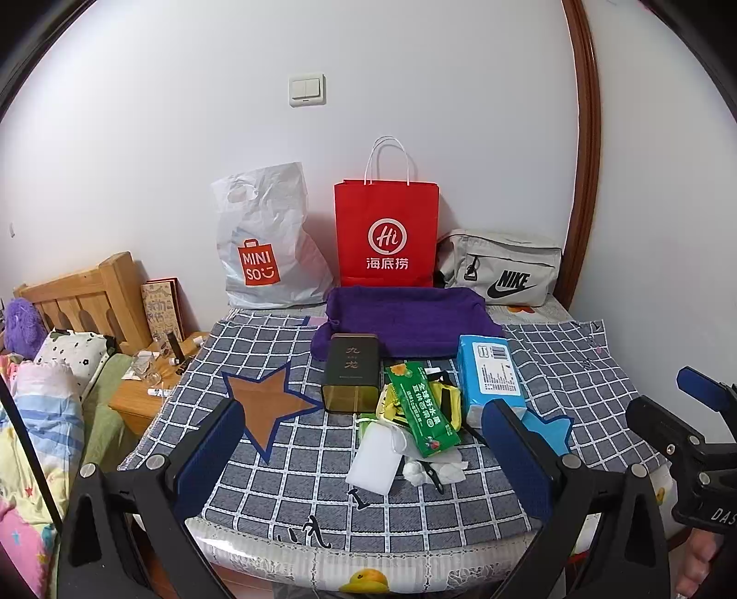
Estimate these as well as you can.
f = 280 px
Distance of pixel [429, 537] from the lens (inches)? around 9.6 inches
Which has the lower depth value, the wall switch at [307, 90] or pixel [546, 163]? the wall switch at [307, 90]
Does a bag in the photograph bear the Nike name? Yes, a bag in the photograph bears the Nike name.
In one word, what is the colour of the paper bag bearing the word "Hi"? Red
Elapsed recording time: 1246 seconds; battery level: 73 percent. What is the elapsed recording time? The elapsed recording time is 1246 seconds.
Does the glossy red paper bag at [386, 240] fall at a range of less than 10 inches from the camera? no
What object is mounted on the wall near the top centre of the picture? A light switch
